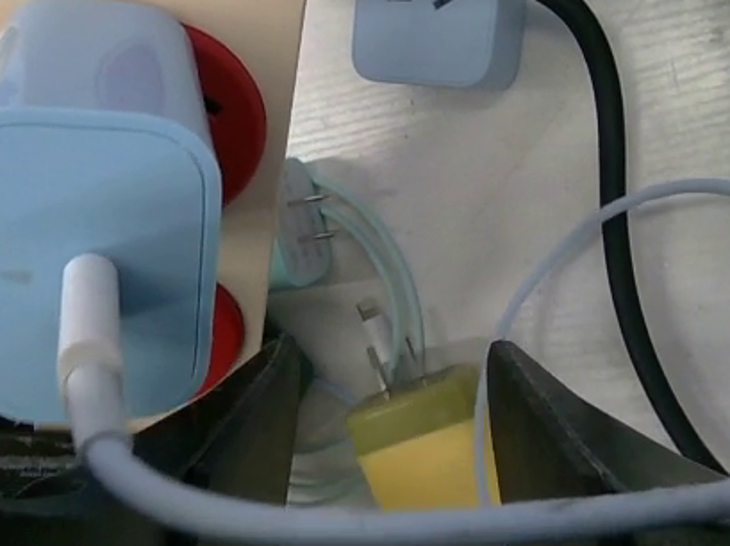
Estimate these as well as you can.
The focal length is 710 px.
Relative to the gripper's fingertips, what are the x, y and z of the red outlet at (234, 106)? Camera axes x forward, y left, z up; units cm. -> [-4.1, 2.4, 4.4]
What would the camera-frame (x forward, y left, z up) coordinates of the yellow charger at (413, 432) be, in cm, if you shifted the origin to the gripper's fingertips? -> [6.1, -0.6, -3.0]
